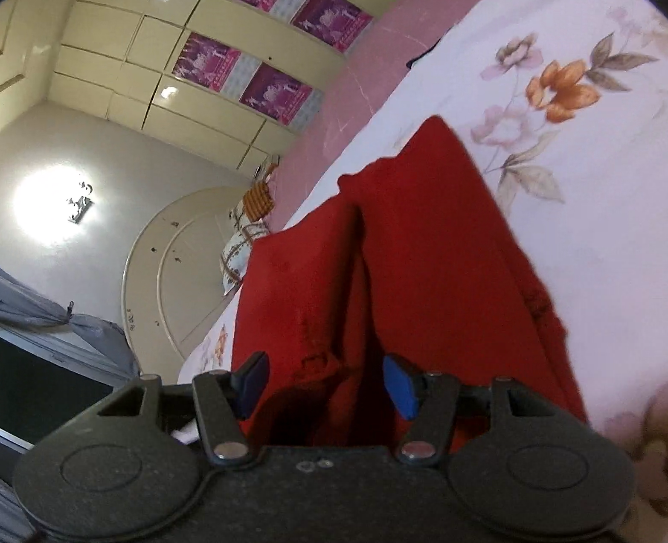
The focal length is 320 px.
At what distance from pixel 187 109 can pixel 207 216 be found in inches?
37.08

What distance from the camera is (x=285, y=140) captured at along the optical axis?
239.7 cm

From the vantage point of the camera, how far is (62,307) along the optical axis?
3.475 ft

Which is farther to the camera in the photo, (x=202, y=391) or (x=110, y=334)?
(x=110, y=334)

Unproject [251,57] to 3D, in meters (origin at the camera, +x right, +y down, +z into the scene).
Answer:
(-0.571, -1.526, 1.841)

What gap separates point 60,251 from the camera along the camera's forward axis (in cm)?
124.3

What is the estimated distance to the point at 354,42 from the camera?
72.77 inches

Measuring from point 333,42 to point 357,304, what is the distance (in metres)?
2.337

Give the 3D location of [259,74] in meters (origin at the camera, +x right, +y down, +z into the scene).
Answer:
(-0.526, -1.437, 1.948)

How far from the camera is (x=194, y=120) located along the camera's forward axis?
213.0cm

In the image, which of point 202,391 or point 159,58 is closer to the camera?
point 202,391

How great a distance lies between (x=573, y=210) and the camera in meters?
0.116

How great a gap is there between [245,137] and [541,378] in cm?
260.8

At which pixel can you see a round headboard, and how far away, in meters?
(185, 259), 1.675 meters

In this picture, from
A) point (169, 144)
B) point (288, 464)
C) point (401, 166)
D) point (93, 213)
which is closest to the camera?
point (288, 464)

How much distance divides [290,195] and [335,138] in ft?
1.591

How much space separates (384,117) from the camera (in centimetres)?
31.4

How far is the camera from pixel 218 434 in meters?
0.060
